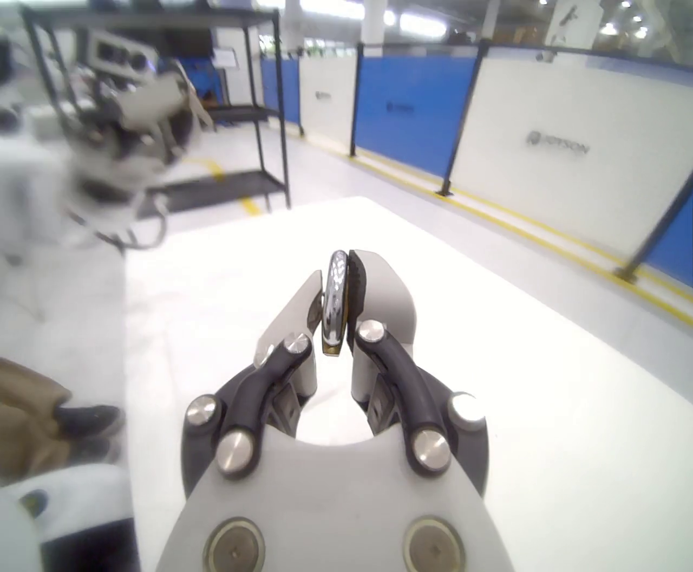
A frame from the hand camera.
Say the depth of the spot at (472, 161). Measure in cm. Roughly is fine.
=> 217cm.
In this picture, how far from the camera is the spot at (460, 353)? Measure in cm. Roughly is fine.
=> 35cm.
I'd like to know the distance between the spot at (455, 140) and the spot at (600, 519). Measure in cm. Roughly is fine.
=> 255cm.
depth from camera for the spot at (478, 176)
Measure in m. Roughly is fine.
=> 2.18m.
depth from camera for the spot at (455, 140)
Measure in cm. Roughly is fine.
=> 221cm.
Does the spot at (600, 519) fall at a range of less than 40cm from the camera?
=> Yes.
